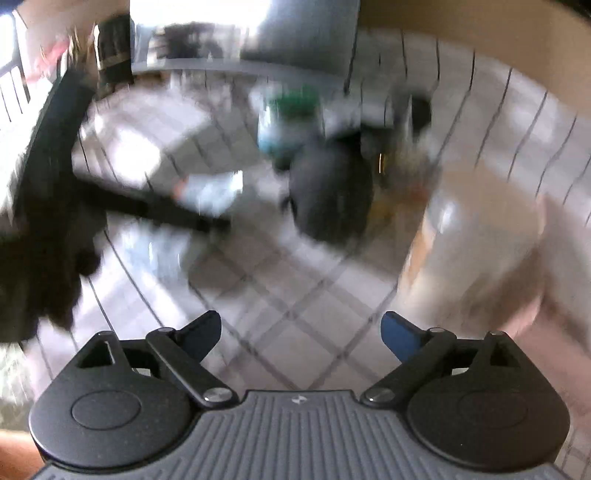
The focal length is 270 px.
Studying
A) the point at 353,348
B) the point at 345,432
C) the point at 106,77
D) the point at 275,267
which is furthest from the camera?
the point at 106,77

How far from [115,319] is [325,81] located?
32.3cm

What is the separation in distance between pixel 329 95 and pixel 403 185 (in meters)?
0.235

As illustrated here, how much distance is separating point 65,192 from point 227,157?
0.245 meters

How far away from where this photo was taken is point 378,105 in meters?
0.329

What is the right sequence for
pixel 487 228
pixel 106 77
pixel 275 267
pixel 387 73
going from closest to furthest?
pixel 487 228 → pixel 275 267 → pixel 387 73 → pixel 106 77

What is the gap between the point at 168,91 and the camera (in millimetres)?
406

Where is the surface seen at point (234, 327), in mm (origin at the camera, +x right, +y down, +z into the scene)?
(-46, 55, 188)

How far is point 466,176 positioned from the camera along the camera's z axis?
141mm

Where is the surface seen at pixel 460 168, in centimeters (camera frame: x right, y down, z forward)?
(10.2, -5.2, 14.7)

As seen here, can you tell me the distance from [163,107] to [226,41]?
5.88 inches

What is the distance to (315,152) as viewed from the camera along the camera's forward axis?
0.213m

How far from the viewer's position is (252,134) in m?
0.358

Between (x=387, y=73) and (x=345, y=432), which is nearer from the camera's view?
(x=345, y=432)

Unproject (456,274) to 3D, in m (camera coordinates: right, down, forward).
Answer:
(0.096, 0.015, 0.147)

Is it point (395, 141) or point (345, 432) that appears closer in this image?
point (345, 432)

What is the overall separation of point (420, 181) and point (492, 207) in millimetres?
108

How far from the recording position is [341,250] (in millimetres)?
237

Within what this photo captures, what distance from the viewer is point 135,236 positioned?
0.245 m

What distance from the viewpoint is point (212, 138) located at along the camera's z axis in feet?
1.083

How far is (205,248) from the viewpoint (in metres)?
0.236

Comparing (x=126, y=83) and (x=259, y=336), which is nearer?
(x=259, y=336)

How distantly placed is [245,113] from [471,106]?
30.9cm
